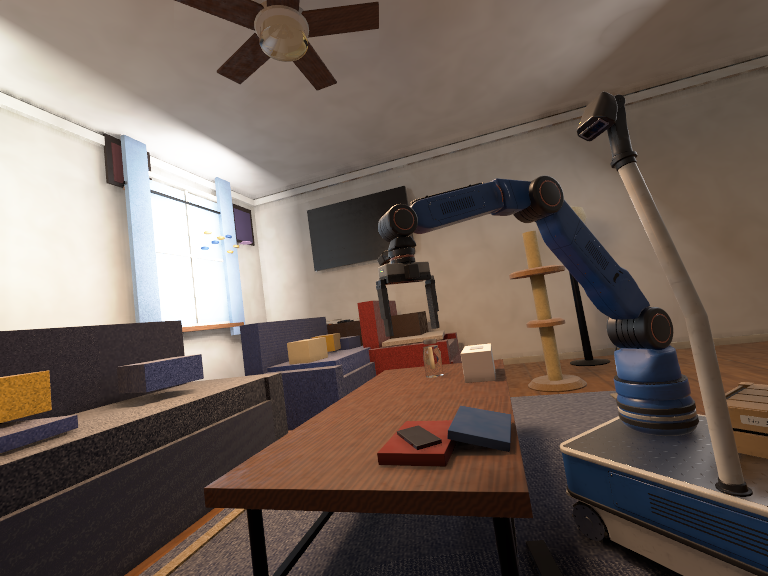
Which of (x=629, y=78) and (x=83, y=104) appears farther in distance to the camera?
(x=629, y=78)

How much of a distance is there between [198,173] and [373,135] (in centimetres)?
221.6

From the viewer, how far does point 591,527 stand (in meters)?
1.033

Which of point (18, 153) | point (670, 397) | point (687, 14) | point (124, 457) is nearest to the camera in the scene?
point (670, 397)

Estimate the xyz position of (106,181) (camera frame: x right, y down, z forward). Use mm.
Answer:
(-2562, -983, 3165)

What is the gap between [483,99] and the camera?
3540mm

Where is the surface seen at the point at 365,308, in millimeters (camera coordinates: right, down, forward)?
(-187, 207, 3470)

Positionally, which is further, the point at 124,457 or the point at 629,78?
the point at 629,78

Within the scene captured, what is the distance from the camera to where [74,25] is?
214.1 cm

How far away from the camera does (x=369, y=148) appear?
421.9 centimetres

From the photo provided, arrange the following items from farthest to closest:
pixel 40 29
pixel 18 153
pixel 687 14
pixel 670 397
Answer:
pixel 687 14, pixel 18 153, pixel 40 29, pixel 670 397

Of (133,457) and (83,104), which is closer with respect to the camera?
(133,457)

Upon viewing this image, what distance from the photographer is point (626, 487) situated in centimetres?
92.0

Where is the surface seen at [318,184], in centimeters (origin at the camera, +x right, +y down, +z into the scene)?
(-93.3, -147.5, 488.6)

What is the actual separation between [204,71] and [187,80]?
0.604ft

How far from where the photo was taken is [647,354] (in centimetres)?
110.1

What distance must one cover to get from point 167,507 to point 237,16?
7.649 feet

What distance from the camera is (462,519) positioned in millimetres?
1236

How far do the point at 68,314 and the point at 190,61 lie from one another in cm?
219.2

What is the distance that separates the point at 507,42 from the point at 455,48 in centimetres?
43.2

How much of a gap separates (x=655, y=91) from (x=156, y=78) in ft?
15.851

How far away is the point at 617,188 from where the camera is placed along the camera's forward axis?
381.6 centimetres

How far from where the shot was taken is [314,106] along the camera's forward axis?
3.263 metres
